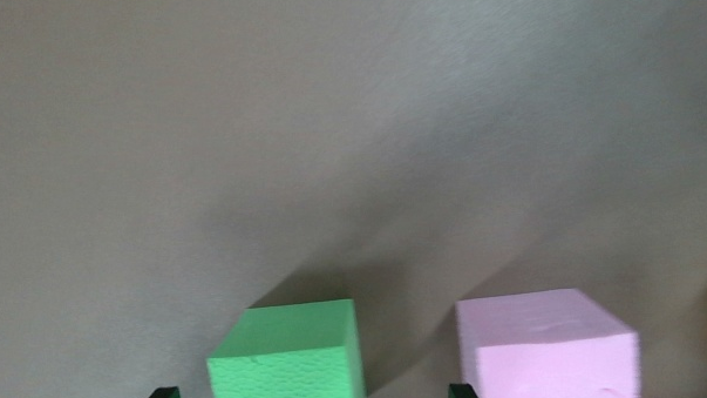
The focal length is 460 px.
[request] To carry the green block at 286,373 over to the pink block at 549,361, should the arm head toward the right side of the frame?
[reply] Yes
[request] Is a rightward sweep from the image centre the one that risks meeting the pink block at 549,361?
[reply] Yes
